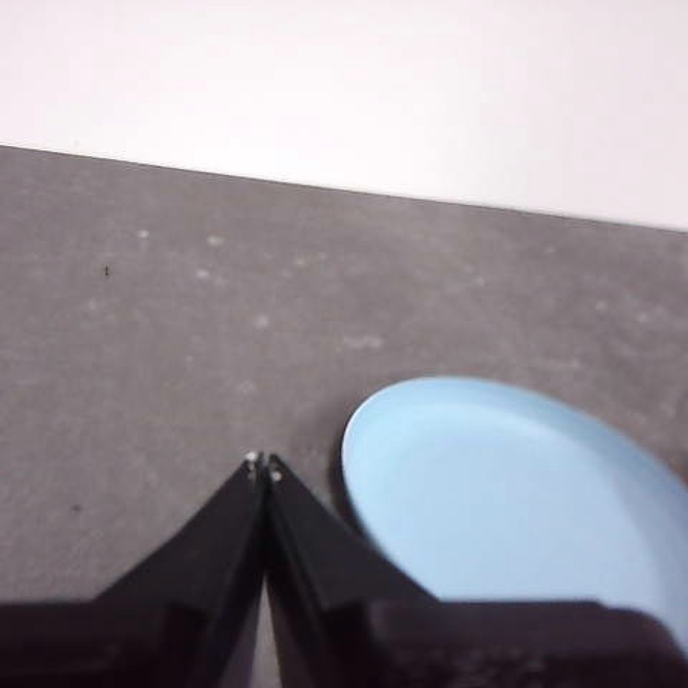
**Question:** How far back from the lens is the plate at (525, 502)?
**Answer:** Around 14.1 in.

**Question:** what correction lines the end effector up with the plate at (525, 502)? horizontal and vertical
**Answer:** 5.6 in right, 5.3 in down.

